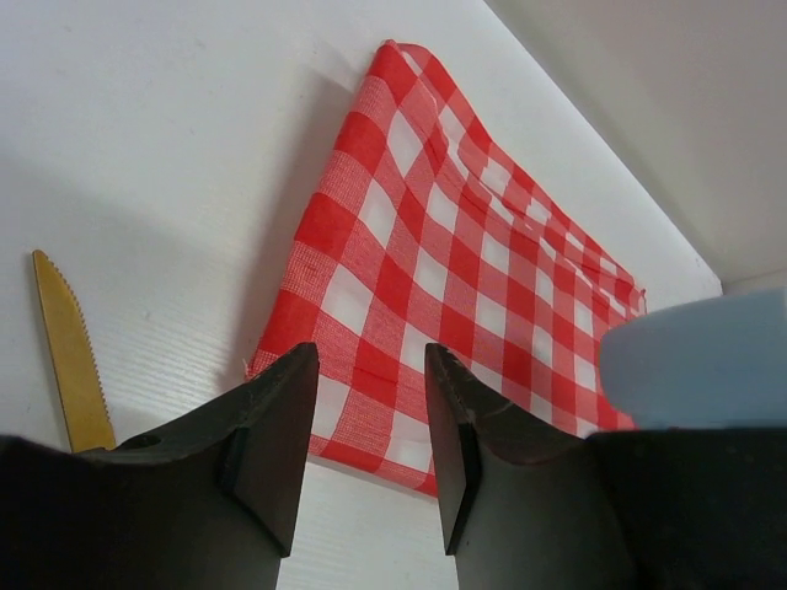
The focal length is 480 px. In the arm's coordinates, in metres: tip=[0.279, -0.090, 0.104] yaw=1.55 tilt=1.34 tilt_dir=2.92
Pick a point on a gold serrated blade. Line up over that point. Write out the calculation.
Gold serrated blade: pixel (89, 424)
Where the gripper would land: (244, 400)
Offset right in the picture ≈ -0.061 m
Offset up in the picture ≈ -0.015 m
Picture right, in the arm's axes = (cos(yaw), sin(yaw)) = (cos(1.55), sin(1.55)) = (0.021, 1.000)
Picture up, in the arm's axes = (-sin(yaw), cos(yaw)) = (-1.000, 0.021)
Move = offset right × picture right + offset up × picture up = -0.061 × (0.021, 1.000) + (-0.015) × (-1.000, 0.021) = (0.014, -0.061) m
New position = tip + move = (0.279, -0.090) + (0.014, -0.061) = (0.293, -0.151) m
Length of the move = √(0.014² + (-0.061)²) = 0.063 m
Already lined up (within 0.02 m)? 0.063 ≥ 0.02, so no
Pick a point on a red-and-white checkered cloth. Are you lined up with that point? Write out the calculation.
Red-and-white checkered cloth: pixel (431, 240)
Where the gripper would land: (244, 400)
Offset right in the picture ≈ 0.111 m
Offset up in the picture ≈ 0.117 m
Picture right, in the arm's axes = (cos(yaw), sin(yaw)) = (cos(1.55), sin(1.55)) = (0.021, 1.000)
Picture up, in the arm's axes = (-sin(yaw), cos(yaw)) = (-1.000, 0.021)
Move = offset right × picture right + offset up × picture up = 0.111 × (0.021, 1.000) + 0.117 × (-1.000, 0.021) = (-0.115, 0.113) m
New position = tip + move = (0.279, -0.090) + (-0.115, 0.113) = (0.164, 0.023) m
Length of the move = √((-0.115)² + 0.113²) = 0.161 m
Lined up (within 0.02 m)? 0.161 ≥ 0.02, so no
